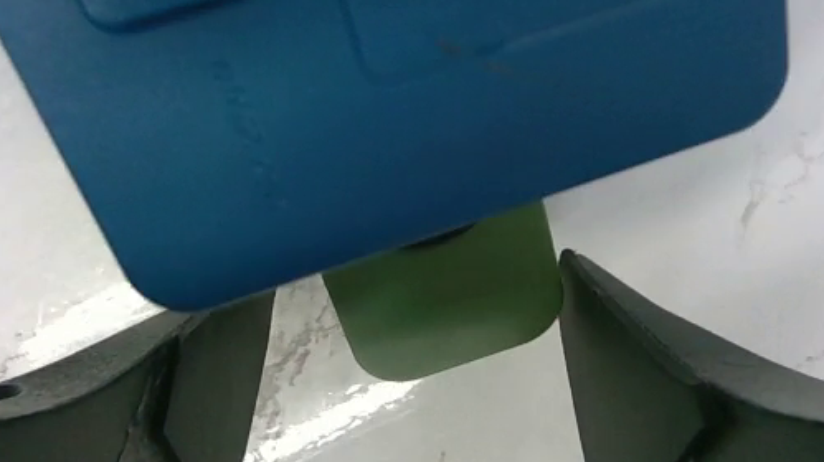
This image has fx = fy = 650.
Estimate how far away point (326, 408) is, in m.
0.170
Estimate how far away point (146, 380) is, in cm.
8.3
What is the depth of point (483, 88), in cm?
5.0
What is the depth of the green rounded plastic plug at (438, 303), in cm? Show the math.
True span ≈ 4.4 cm
Opposite edges: (345, 335), (555, 264)
Apparent span = √((555 − 345)² + (335 − 264)²) = 222 px
Distance = focal length × true span / apparent span = 650 × 4.4 / 222 = 12.9 cm
